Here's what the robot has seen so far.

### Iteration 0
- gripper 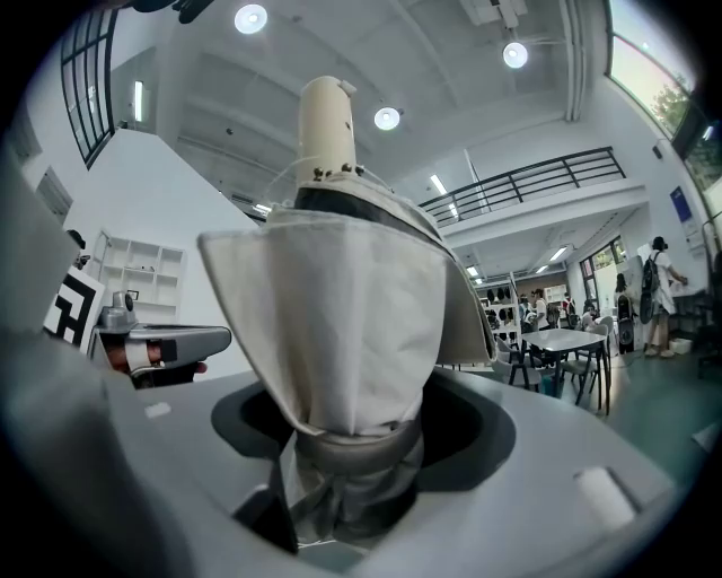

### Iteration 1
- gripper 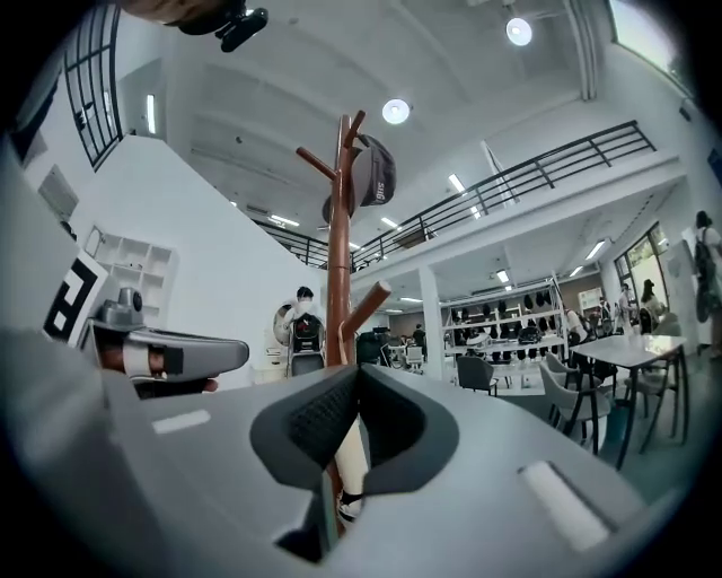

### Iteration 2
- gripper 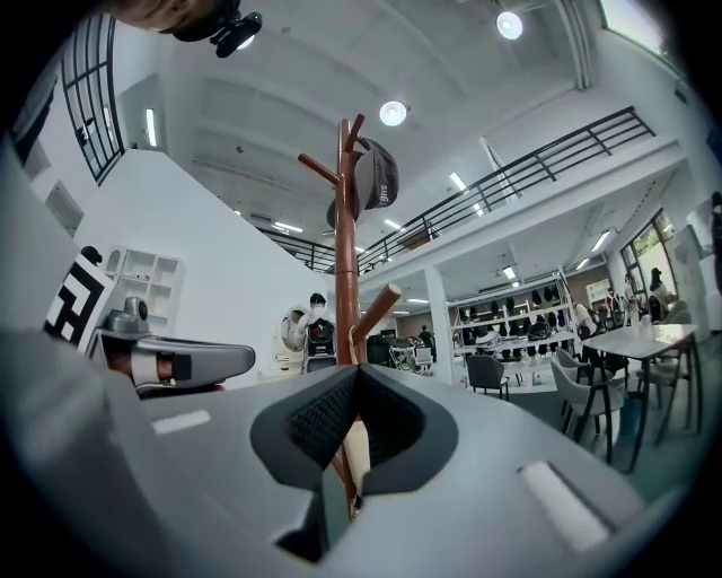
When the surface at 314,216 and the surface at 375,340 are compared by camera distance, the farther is the surface at 314,216.
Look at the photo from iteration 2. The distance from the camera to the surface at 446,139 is 2.9 meters.
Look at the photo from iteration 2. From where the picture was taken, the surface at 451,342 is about 2.6 meters away.
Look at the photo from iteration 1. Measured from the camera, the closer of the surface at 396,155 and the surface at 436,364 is the surface at 436,364.
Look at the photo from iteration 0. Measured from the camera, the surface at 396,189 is 4.7 meters away.
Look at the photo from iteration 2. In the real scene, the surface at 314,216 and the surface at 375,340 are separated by 5.2 meters, point to point.
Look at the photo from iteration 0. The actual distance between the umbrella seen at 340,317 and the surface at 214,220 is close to 2.7 meters.
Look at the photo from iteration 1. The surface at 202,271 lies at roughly 1.4 meters from the camera.
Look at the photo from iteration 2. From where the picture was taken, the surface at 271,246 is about 2.2 meters away.
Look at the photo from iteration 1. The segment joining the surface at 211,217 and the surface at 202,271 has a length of 0.7 meters.
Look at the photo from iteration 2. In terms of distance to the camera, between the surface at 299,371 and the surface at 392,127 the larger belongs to the surface at 392,127.
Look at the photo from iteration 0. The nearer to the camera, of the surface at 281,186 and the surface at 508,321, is the surface at 508,321.
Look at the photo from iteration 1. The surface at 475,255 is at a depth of 2.7 meters.
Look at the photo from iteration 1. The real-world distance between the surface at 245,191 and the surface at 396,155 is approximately 5.0 meters.
